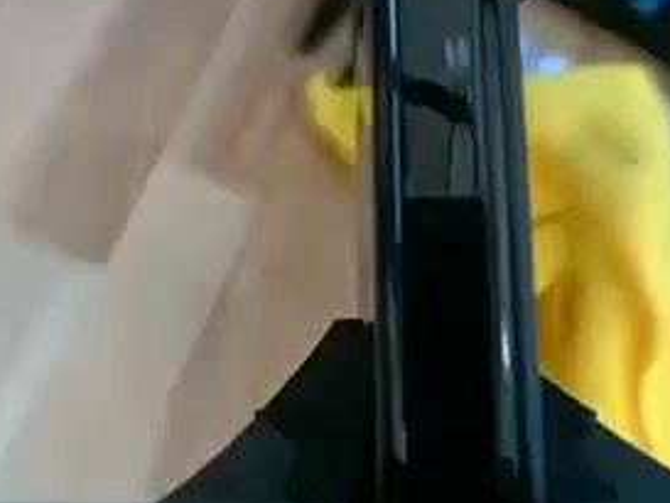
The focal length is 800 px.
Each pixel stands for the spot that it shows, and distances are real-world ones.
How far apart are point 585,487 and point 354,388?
0.025 metres

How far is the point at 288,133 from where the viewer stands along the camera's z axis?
30.6 centimetres

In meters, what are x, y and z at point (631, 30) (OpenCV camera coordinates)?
(0.160, -0.120, 0.425)

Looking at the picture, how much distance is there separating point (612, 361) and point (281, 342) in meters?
0.111

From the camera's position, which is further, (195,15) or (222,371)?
(195,15)

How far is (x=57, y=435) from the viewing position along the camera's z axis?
222 mm

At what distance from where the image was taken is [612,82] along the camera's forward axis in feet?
1.066

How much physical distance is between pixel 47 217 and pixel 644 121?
228 mm

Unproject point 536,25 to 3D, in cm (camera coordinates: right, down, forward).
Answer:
(10.2, -11.4, 39.8)

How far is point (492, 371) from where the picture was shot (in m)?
0.063

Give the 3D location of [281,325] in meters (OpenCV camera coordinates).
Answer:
(-0.018, 0.025, 0.269)

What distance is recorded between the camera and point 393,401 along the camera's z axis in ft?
0.207

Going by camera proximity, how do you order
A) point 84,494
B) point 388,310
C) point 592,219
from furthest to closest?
point 592,219 > point 84,494 > point 388,310

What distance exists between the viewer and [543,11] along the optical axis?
1.341ft

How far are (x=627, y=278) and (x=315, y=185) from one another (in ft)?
0.382

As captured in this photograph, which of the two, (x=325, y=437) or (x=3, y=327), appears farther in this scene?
(x=3, y=327)

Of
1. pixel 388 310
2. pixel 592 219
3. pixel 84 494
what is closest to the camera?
pixel 388 310

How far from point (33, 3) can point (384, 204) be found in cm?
26.7

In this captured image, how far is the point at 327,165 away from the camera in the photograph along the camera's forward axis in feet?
1.009

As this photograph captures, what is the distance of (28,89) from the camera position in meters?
0.272

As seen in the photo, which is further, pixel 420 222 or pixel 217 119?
pixel 217 119

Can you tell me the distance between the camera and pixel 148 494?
0.223m
